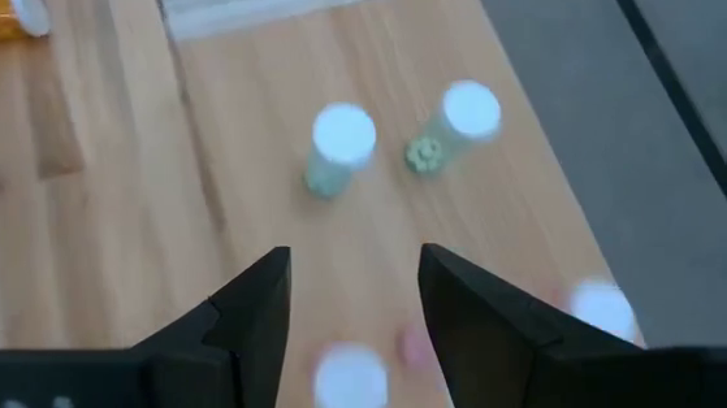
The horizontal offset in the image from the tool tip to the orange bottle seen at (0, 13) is 28.0 centimetres left.
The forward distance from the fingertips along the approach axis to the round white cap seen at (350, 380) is 2.0 centimetres.
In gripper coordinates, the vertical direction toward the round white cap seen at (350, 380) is down.
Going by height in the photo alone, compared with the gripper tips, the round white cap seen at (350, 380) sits lower.
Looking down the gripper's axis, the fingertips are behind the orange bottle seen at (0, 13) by 28.8 centimetres.
